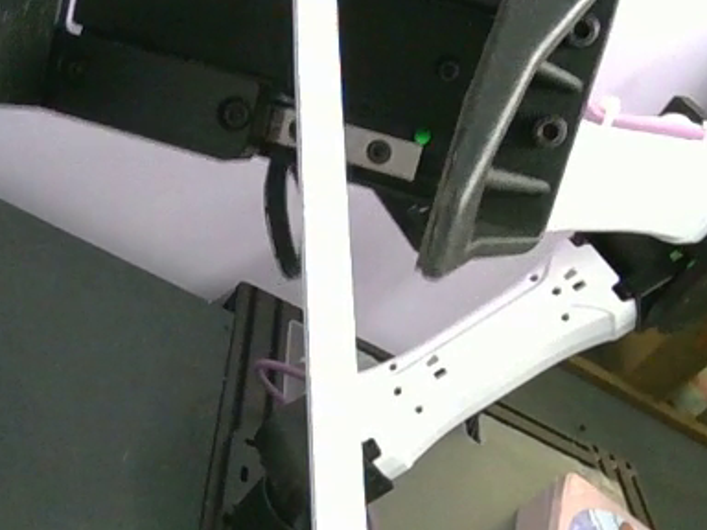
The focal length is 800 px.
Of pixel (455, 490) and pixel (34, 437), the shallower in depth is pixel (34, 437).
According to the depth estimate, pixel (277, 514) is 54.4 cm from the camera.
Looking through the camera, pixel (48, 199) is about 77.0 cm away.
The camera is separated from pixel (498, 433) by 91.3 cm.
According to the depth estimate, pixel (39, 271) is 67.7 cm from the camera.
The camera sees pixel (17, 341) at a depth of 60.8 cm.
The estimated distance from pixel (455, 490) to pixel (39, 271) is 44.1 cm.
